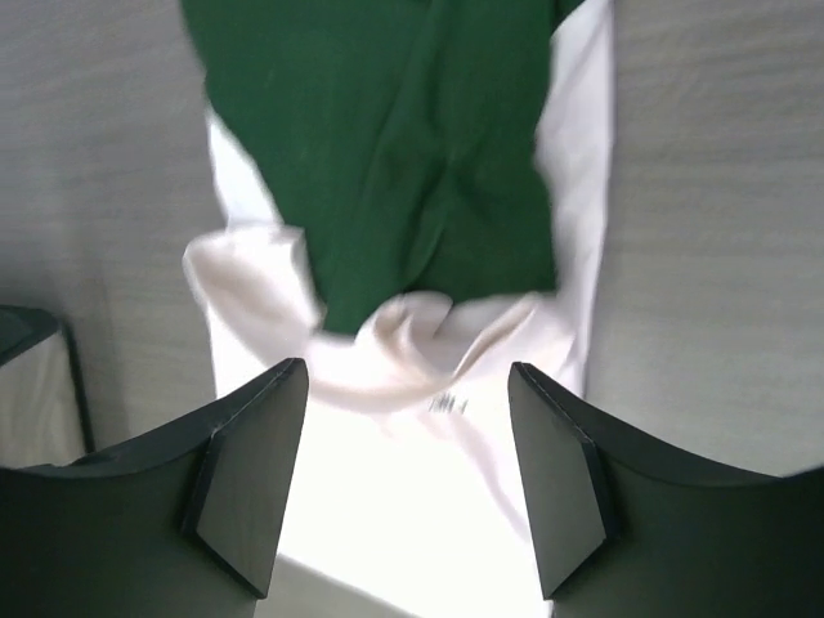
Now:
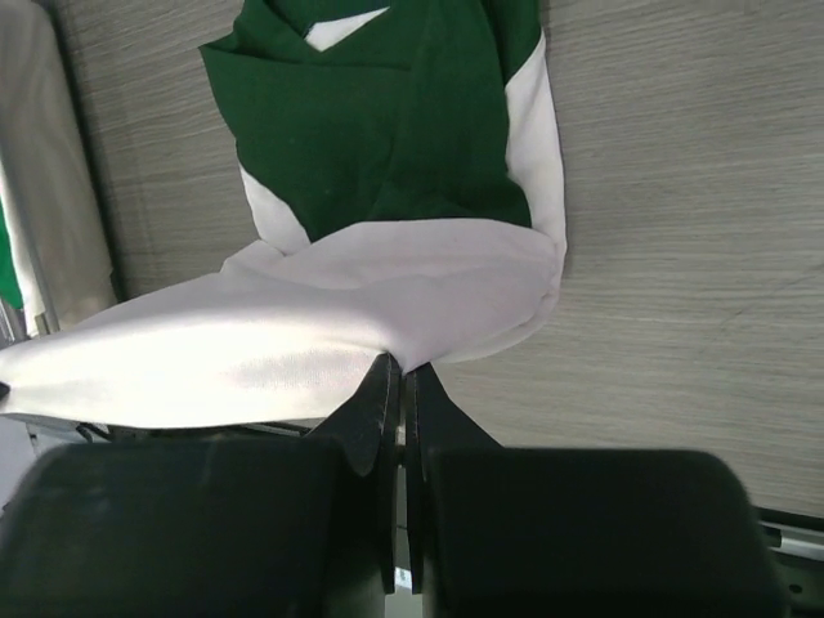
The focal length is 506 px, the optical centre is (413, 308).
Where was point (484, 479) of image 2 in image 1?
on the gripper
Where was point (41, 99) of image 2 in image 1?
[46, 427]
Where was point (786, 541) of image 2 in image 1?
out of view
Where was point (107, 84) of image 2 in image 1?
[113, 405]
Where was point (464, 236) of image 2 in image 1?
out of view
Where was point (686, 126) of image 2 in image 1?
out of view
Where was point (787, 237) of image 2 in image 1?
out of view
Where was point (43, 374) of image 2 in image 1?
out of view
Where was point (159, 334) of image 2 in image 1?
out of view
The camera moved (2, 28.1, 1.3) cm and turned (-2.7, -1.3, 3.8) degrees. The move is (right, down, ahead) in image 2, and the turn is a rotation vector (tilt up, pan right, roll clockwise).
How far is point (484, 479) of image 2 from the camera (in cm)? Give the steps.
Same point in image 1: it moves with the camera, so can't triangulate
Depth: about 3.3 cm
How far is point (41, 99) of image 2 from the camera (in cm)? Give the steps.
Same point in image 1: (46, 427)
Lens distortion: small
Without the rotation = (46, 427) rotated by (2.7, 1.3, -3.8) degrees = (75, 423)
Disparity in y = 423 - 99 = 324 px
Pixels from centre = 423 - 308 = 115 px
Depth = (focal length * move down - pixels from centre * move ahead) / disparity = (506 * 28.1 - 115 * 1.3) / 324 = (14218.6 - 149.5) / 324 = 14069.1 / 324 = 43.4 cm
